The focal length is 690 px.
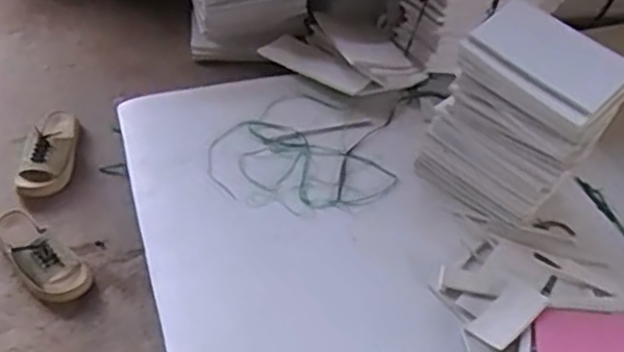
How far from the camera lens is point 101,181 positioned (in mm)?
1476

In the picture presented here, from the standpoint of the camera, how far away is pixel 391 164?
59.91 inches

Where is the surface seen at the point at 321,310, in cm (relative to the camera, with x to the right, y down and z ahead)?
(1.8, 25.9, 132.1)

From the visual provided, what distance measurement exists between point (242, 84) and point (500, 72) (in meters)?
0.578

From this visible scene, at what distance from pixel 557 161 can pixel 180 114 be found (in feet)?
2.559

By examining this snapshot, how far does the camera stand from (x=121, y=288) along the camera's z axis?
1.341m

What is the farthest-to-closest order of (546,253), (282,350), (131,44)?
(131,44) → (546,253) → (282,350)

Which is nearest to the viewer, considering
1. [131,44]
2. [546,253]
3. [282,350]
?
[282,350]

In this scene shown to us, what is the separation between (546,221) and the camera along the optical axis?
4.842 ft

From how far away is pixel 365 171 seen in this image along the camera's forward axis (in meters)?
1.504

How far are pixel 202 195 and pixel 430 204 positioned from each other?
478 millimetres

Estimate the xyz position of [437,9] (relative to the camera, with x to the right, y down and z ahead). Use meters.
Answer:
(0.284, -0.378, 1.577)

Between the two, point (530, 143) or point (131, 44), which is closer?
point (530, 143)

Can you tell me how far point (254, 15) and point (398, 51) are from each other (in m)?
0.358

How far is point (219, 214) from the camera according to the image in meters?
1.412

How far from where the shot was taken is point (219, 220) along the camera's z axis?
1404mm

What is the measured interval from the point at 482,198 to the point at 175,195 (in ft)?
2.093

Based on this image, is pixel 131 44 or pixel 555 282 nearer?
pixel 555 282

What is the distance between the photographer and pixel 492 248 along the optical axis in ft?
4.605

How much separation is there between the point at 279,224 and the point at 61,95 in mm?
589

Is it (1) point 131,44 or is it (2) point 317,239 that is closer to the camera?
(2) point 317,239

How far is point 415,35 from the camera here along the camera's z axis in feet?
5.401

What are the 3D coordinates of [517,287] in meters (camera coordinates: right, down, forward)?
(0.398, 0.218, 1.347)
